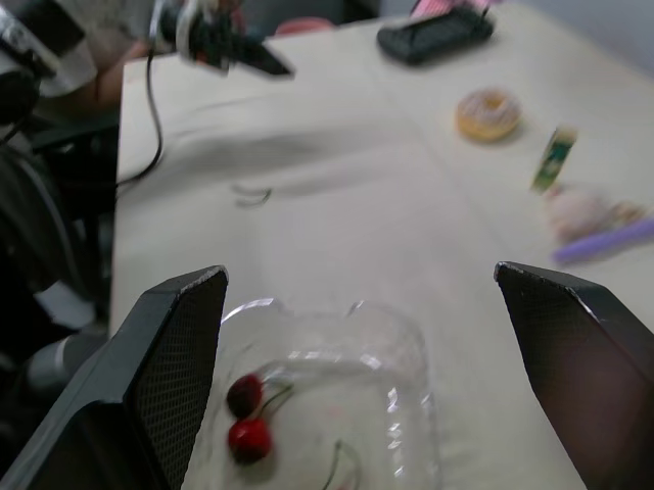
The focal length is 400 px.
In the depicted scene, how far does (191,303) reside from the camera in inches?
3.03

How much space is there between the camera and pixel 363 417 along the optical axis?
30.6 cm

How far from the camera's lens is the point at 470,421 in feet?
0.982

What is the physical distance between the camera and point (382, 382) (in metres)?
0.319

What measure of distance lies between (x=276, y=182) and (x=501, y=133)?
28.8 cm

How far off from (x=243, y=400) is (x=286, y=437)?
44 mm

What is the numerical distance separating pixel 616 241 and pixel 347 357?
28.5 centimetres

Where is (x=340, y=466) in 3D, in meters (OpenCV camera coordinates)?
(0.007, 0.159, 0.285)

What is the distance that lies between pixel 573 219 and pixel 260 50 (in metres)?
0.372

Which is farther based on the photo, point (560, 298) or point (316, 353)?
point (316, 353)

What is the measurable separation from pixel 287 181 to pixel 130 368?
43.2 centimetres

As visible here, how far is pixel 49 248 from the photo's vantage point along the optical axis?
826 millimetres

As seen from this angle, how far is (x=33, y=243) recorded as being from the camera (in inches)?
31.80

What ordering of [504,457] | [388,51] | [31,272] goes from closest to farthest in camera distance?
[504,457]
[388,51]
[31,272]

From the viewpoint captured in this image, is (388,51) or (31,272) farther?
(31,272)

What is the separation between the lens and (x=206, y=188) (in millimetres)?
479

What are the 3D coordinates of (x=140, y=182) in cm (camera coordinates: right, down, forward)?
(-23.5, -7.8, 49.2)

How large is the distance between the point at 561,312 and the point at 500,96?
0.518 m

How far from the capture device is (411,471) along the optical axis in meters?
0.278

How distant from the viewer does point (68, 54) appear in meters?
0.382

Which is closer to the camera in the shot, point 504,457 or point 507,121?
point 504,457

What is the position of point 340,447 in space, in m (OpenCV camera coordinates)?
(0.008, 0.150, 0.293)

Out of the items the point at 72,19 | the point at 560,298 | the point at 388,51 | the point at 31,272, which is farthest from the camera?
the point at 31,272
